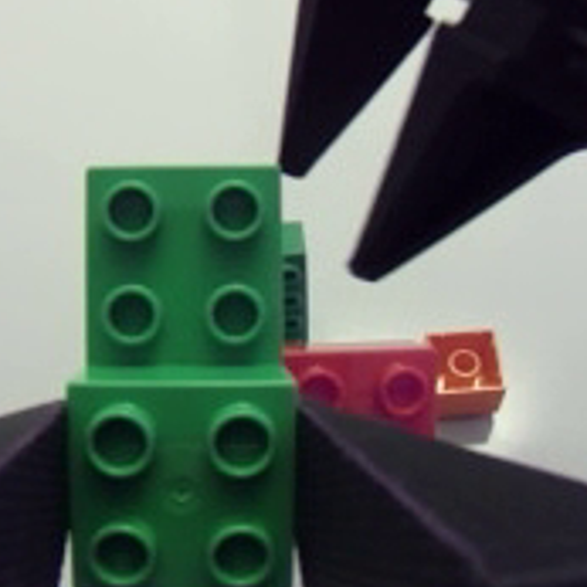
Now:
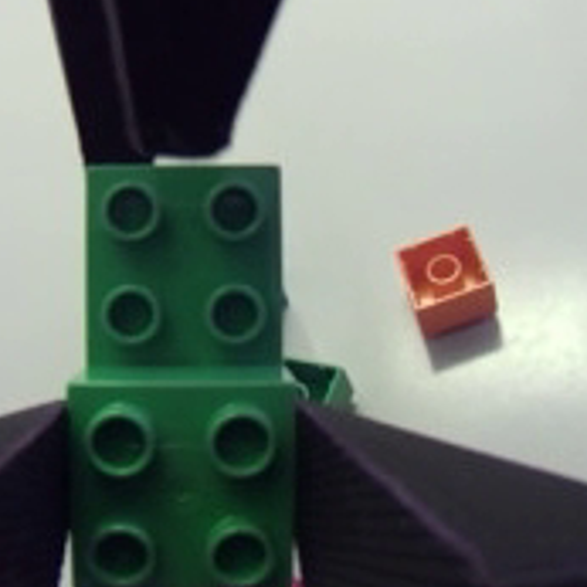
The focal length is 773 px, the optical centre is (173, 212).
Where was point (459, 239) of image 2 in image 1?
[484, 340]
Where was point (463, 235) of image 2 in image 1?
[488, 337]
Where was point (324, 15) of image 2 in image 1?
hidden
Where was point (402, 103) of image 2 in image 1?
hidden
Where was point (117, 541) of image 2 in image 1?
on the gripper
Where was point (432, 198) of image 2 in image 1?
[453, 297]
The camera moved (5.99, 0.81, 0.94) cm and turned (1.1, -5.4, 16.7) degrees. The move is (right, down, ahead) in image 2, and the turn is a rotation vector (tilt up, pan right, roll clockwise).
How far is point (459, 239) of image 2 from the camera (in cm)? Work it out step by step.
In image 1: (484, 340)
Lens distortion: too large to triangulate
Estimated depth: about 28.5 cm
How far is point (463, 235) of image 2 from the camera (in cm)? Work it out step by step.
In image 1: (488, 337)
Lens distortion: too large to triangulate
Estimated depth: about 28.5 cm
